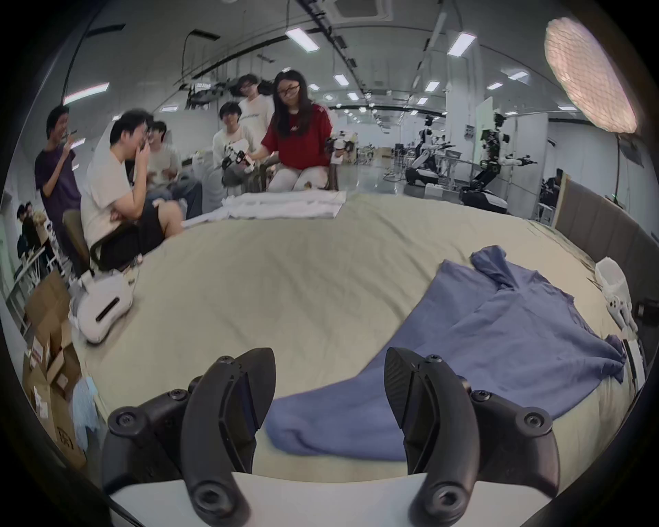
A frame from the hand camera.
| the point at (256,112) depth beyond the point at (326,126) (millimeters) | 460 |
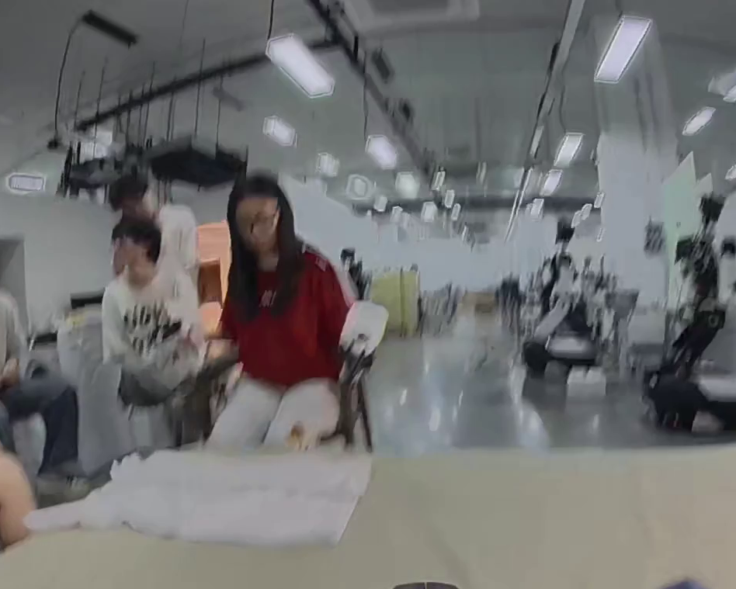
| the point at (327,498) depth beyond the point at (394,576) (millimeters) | 261 |
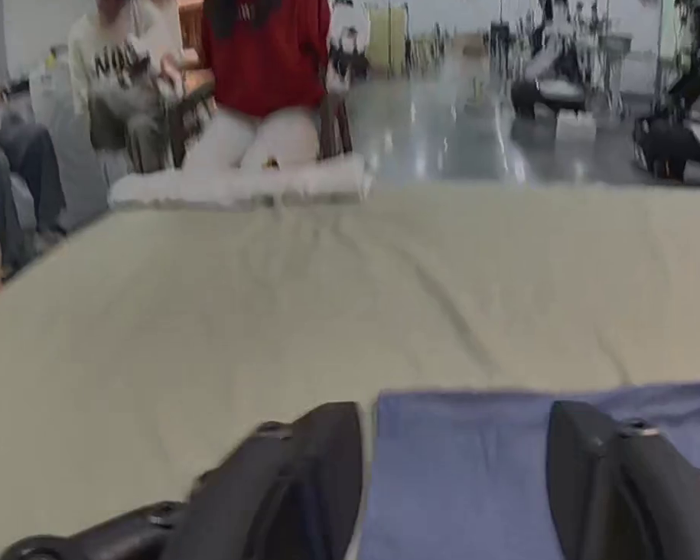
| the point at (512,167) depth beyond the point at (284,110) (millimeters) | 1310 |
